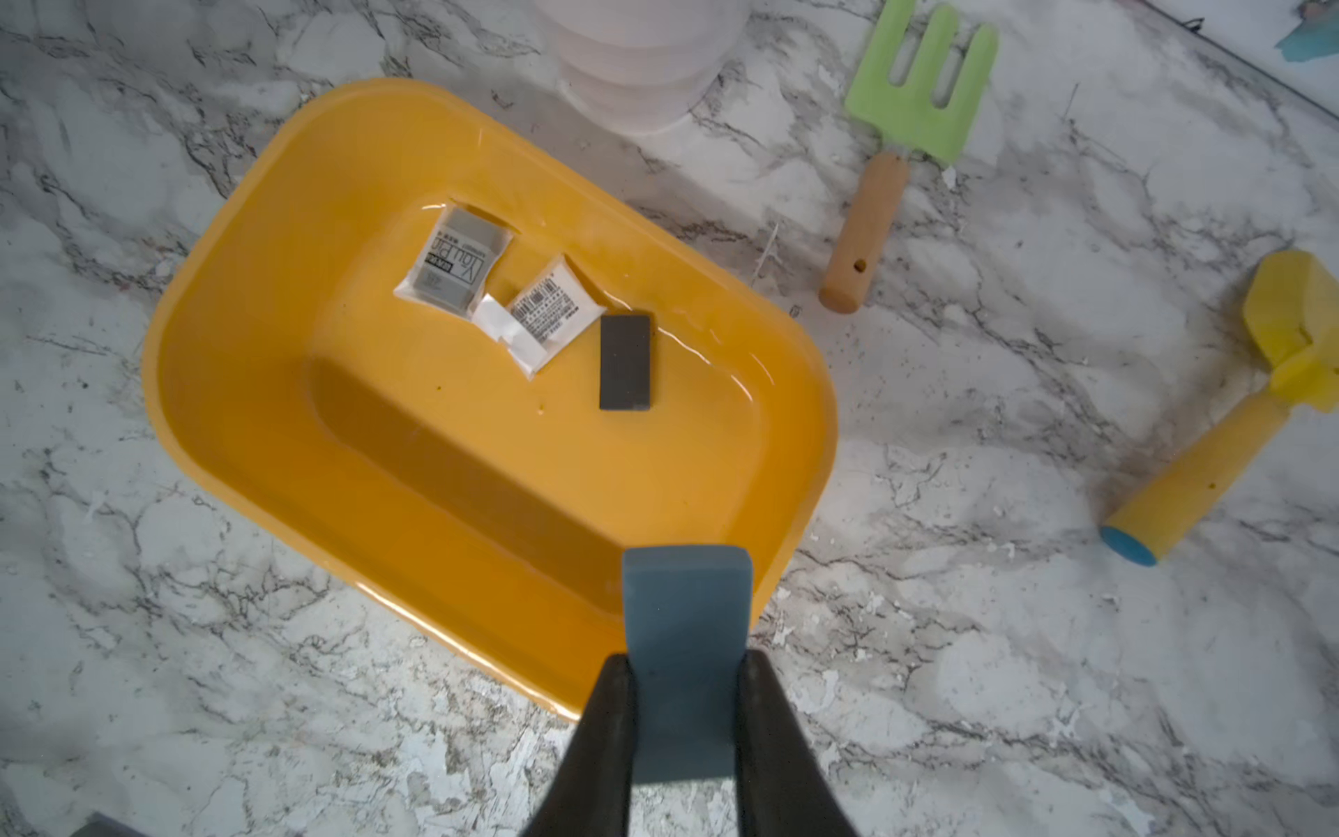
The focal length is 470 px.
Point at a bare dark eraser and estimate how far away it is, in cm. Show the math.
Location: (626, 360)
Edge pixels: (625, 410), (626, 312)
Apparent size = sqrt((626 - 625)^2 + (410 - 312)^2) = 98 px
True size: about 4.6 cm
Distance = focal length * true size / apparent size = 470 * 4.6 / 98 = 22.1 cm
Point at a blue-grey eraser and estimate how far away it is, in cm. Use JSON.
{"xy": [687, 616], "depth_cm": 8.5}
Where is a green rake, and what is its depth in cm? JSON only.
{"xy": [921, 79], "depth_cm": 26.2}
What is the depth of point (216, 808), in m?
0.219
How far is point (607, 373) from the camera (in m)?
0.234
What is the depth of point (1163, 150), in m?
0.276
